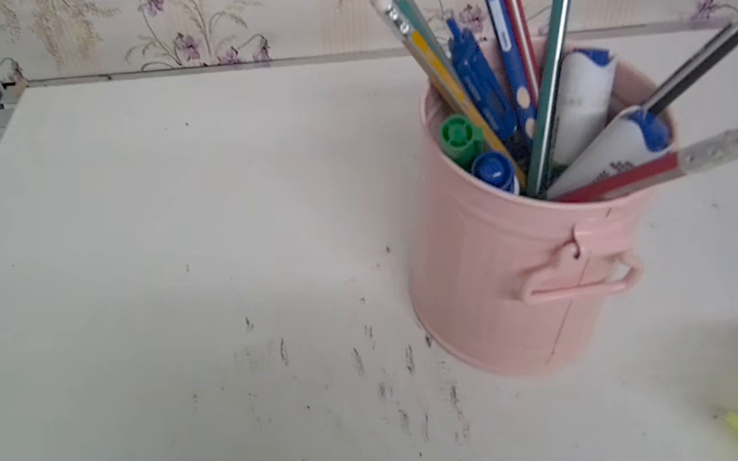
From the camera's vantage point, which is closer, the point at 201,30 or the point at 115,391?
the point at 115,391

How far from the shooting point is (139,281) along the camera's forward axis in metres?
0.330

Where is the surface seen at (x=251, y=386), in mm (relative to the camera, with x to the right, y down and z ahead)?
(-60, 72, 292)

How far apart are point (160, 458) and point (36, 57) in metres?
0.361

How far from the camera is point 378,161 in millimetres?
389

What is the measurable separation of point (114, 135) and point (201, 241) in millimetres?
127

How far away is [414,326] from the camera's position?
31.2cm

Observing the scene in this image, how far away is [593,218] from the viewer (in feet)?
0.689

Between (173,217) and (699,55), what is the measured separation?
11.18 inches

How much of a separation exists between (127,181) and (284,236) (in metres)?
0.123

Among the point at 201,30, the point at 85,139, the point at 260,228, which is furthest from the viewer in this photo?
the point at 201,30

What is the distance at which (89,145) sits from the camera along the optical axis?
0.402 meters

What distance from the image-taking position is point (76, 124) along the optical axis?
0.414 metres

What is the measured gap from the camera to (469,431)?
0.918 feet

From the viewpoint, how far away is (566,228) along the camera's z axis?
0.215 metres

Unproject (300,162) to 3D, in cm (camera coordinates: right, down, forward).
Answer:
(-4.8, -4.4, 38.8)

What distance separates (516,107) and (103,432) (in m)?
0.241

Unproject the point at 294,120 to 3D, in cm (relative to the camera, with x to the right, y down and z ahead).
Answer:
(-5.6, -7.6, 41.5)

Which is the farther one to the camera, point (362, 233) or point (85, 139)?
point (85, 139)

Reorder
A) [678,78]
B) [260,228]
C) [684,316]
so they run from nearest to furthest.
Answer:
[678,78] < [684,316] < [260,228]

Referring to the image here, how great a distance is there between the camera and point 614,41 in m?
0.477

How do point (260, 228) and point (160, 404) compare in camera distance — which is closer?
point (160, 404)

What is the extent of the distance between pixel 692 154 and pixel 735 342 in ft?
0.545
